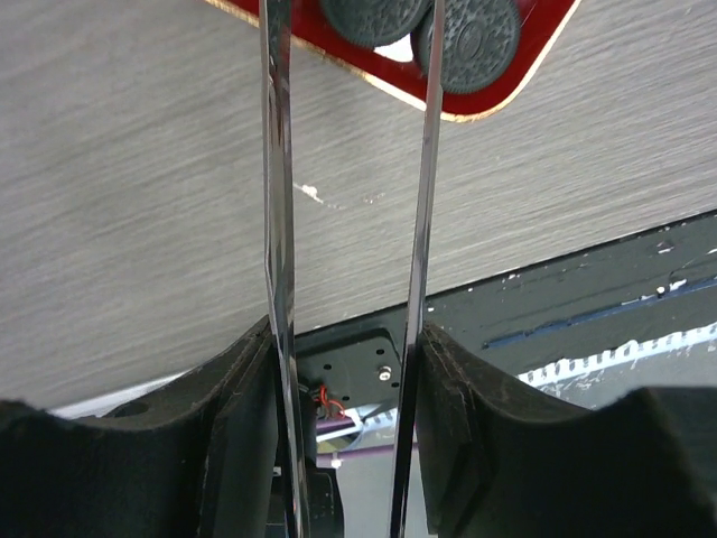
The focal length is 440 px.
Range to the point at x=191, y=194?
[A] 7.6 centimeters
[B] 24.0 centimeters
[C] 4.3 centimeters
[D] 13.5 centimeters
[B] 24.0 centimeters
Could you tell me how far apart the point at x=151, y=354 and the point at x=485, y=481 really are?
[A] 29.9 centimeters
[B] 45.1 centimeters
[A] 29.9 centimeters
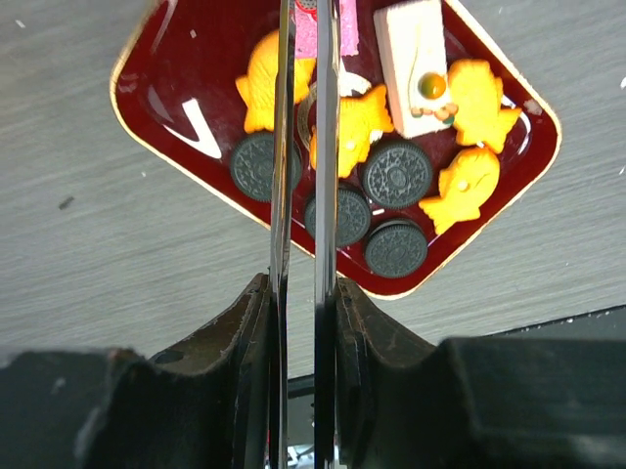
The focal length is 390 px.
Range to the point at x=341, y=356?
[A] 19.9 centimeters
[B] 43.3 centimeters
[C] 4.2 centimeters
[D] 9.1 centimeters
[D] 9.1 centimeters
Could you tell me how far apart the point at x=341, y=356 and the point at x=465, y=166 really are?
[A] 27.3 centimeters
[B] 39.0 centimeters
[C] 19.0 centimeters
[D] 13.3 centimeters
[C] 19.0 centimeters
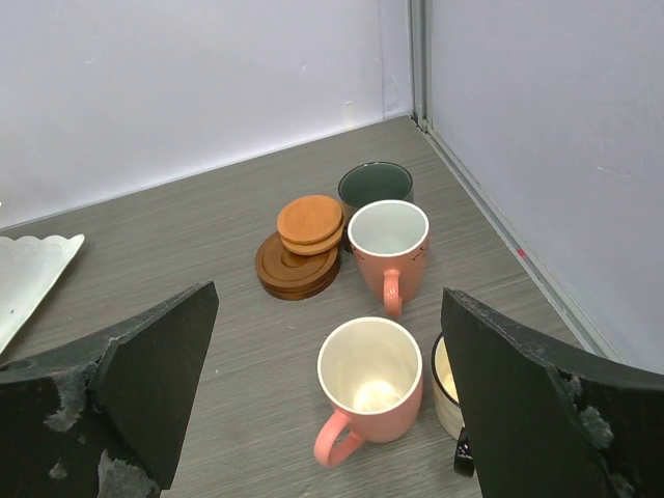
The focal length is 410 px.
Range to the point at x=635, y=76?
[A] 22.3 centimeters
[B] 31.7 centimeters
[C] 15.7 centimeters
[B] 31.7 centimeters
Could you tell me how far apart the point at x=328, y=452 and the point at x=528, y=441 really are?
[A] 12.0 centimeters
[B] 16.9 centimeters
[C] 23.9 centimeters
[C] 23.9 centimeters
